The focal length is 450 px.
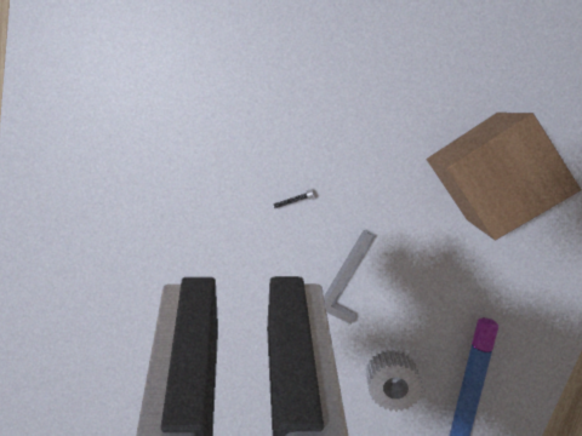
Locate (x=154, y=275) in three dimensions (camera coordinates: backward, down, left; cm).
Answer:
(-22.5, 2.9, 6.9)

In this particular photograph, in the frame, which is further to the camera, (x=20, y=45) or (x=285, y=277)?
(x=20, y=45)

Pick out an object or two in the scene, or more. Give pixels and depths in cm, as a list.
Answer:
- block (503, 172): 17.2 cm
- gear (398, 389): 22.6 cm
- hex key (346, 276): 21.4 cm
- bolt (295, 199): 20.9 cm

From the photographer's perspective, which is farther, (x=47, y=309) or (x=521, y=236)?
(x=47, y=309)

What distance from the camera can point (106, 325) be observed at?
233 mm

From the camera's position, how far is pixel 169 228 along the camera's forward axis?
21.9 cm

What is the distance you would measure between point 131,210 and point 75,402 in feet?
0.388

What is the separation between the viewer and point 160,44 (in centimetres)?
19.9

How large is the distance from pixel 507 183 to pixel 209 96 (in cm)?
12.7

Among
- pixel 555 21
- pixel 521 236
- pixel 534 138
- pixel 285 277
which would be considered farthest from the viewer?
pixel 521 236

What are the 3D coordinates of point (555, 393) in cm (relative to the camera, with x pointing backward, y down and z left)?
(-22.9, 8.4, -12.6)

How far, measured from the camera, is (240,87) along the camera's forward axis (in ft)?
0.663

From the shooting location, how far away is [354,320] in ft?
0.739

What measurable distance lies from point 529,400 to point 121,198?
22.1 centimetres

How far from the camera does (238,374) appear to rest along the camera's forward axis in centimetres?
23.5

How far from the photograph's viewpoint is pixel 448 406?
0.233 m

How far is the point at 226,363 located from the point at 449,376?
0.363 ft

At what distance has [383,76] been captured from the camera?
0.199m
